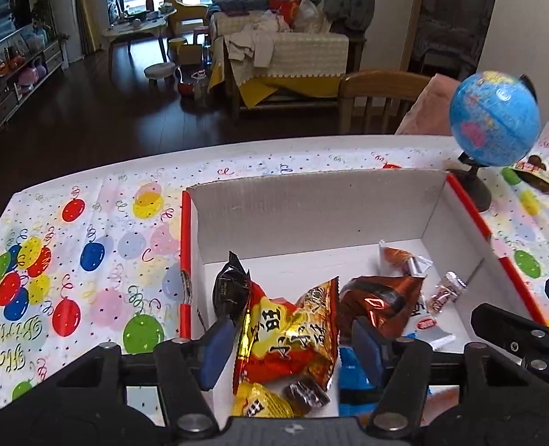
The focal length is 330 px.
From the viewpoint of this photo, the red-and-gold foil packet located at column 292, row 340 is 24 centimetres away.
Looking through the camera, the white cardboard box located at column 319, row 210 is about 34 centimetres away.
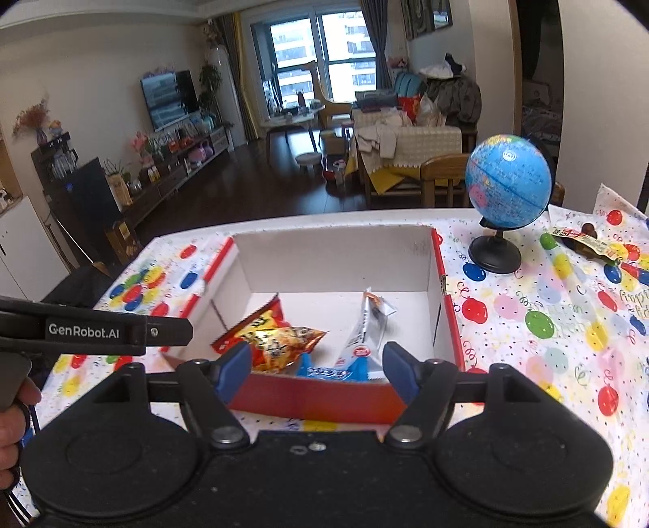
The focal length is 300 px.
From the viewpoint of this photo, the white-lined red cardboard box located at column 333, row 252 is 41 centimetres away.
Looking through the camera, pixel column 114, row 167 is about 237 centimetres away.
